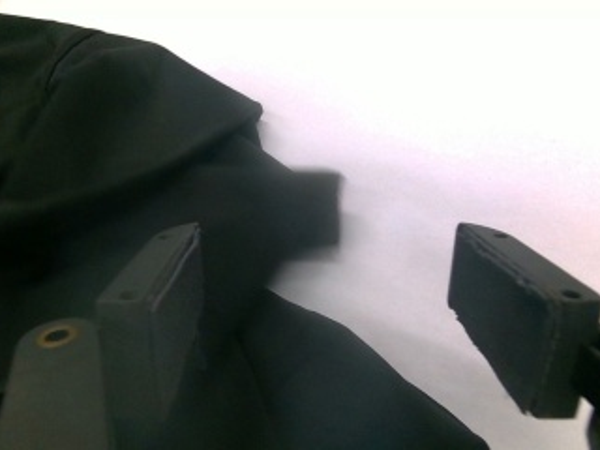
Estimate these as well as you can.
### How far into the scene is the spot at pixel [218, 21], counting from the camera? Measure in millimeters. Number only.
252

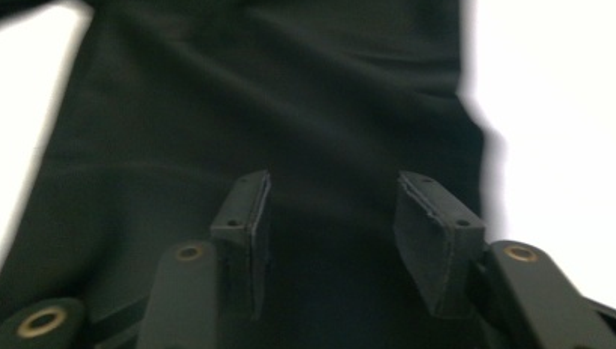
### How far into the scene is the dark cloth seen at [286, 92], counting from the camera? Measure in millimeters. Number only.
166

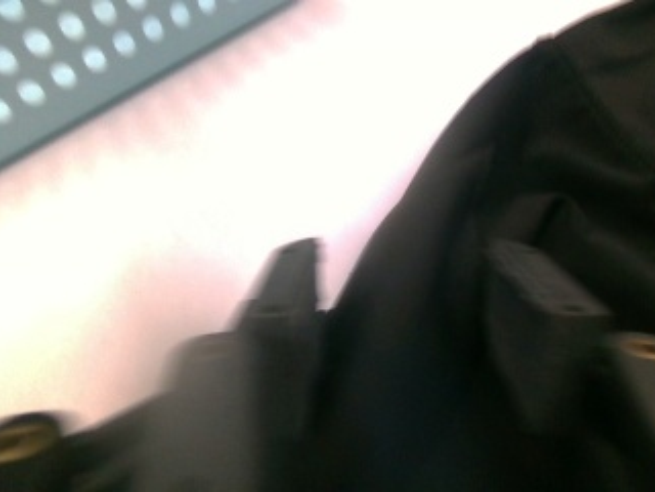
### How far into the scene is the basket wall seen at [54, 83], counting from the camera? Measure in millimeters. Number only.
206

